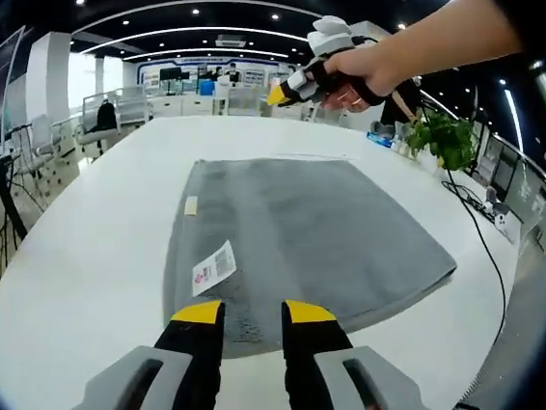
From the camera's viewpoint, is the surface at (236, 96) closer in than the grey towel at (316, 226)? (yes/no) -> no
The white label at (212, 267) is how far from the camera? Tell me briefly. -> Approximately 0.156 metres.
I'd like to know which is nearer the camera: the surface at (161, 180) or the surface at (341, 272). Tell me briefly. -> It's the surface at (341, 272).
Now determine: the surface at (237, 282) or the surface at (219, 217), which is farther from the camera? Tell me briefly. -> Probably the surface at (219, 217).
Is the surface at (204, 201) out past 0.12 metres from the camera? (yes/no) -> yes
